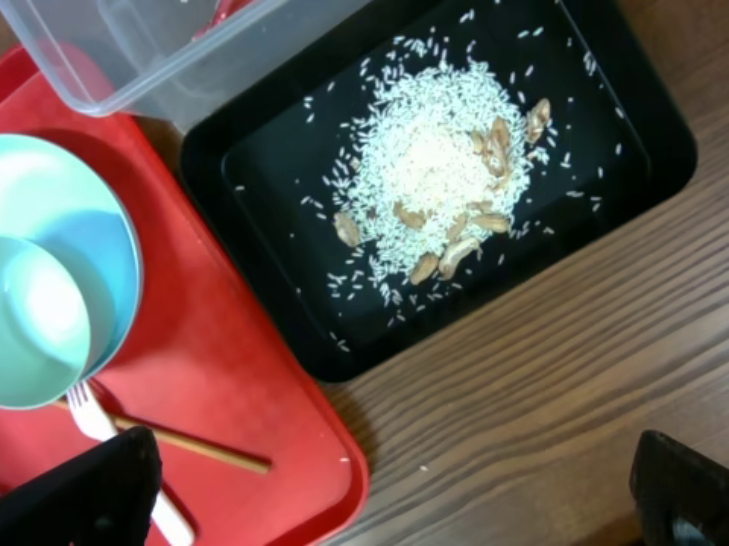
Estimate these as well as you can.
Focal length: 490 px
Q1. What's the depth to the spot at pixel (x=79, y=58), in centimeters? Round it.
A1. The depth is 28 centimeters.

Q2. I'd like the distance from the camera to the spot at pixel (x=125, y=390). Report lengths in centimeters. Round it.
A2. Roughly 39 centimeters from the viewpoint.

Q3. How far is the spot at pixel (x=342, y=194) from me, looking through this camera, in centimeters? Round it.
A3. Its depth is about 34 centimeters.

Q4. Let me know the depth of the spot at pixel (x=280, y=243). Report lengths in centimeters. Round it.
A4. Somewhere near 35 centimeters.

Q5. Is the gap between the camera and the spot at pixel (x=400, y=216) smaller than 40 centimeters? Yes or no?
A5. yes

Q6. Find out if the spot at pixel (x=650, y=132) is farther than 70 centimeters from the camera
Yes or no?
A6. no

